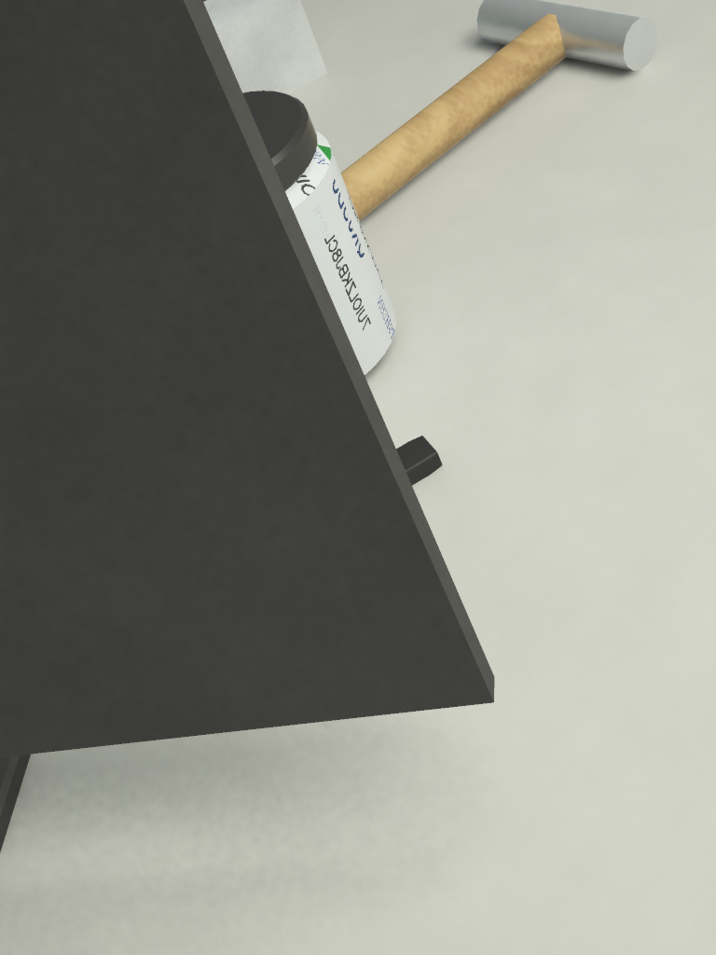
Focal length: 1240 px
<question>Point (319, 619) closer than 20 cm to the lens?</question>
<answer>Nope</answer>
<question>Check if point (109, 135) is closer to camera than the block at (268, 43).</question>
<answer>Yep</answer>
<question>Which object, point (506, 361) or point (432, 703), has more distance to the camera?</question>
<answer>Point (506, 361), it's more distant.</answer>
